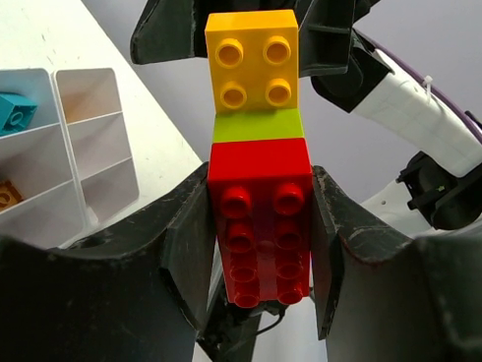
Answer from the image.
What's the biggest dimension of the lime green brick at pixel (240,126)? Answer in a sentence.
Tip to tip, the lime green brick at pixel (240,126) measures about 31mm.

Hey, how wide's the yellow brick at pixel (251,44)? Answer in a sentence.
The width of the yellow brick at pixel (251,44) is 30mm.

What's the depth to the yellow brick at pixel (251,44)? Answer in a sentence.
In this image, the depth of the yellow brick at pixel (251,44) is roughly 131mm.

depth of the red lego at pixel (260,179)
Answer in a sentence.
The photo places the red lego at pixel (260,179) at a depth of 120mm.

